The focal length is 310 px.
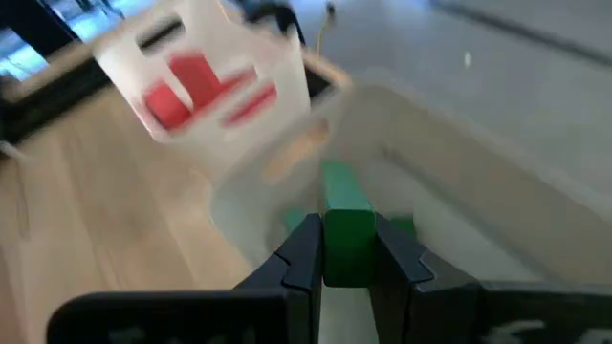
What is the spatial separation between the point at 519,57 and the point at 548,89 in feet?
0.78

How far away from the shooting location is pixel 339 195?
0.10 m

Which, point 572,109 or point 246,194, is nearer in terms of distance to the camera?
point 246,194

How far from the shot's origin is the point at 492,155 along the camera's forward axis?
0.573 ft

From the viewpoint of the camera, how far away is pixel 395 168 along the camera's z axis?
25.3 centimetres

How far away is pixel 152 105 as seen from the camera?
0.32 metres

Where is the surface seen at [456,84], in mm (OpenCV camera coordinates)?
(701, -427, 1495)

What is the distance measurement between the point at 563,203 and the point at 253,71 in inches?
11.69

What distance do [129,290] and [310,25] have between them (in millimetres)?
1964

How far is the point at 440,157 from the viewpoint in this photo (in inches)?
8.36

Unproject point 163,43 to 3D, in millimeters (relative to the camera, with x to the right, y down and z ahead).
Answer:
(-171, -149, 354)

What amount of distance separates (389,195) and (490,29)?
185.4cm

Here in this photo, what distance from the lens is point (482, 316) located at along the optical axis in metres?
0.04

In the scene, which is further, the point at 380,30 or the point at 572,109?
the point at 380,30

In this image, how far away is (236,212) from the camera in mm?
199

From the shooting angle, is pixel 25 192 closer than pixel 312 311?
No

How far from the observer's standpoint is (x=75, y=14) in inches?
97.31
